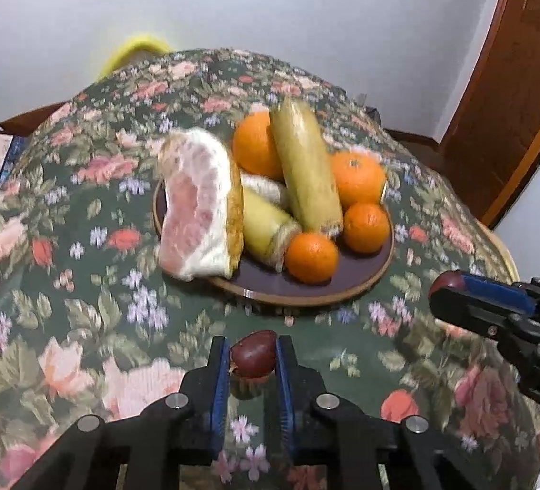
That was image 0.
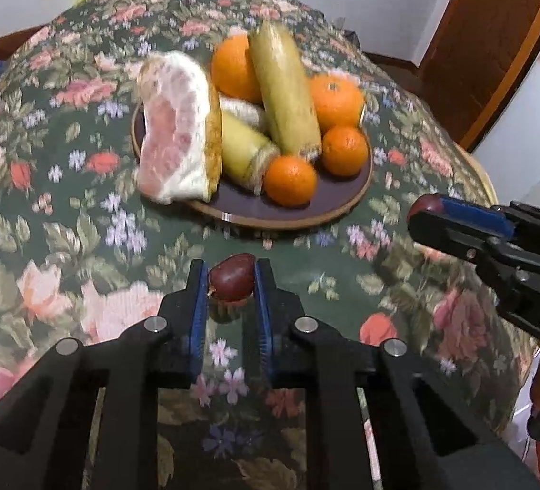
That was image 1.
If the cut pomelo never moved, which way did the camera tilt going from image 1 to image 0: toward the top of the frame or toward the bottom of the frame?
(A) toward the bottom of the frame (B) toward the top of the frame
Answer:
B
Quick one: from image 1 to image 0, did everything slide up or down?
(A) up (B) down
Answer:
B
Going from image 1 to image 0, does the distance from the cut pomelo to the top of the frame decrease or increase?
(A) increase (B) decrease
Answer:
A
